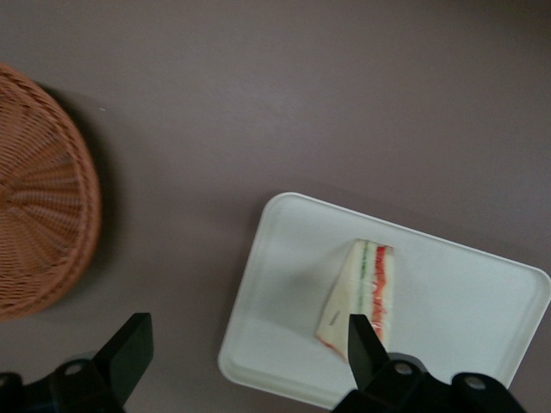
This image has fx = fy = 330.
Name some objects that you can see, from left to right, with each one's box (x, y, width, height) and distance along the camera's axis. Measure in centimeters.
1. brown wicker basket: [0, 64, 101, 256], 40.0 cm
2. white tray: [219, 193, 332, 215], 42.7 cm

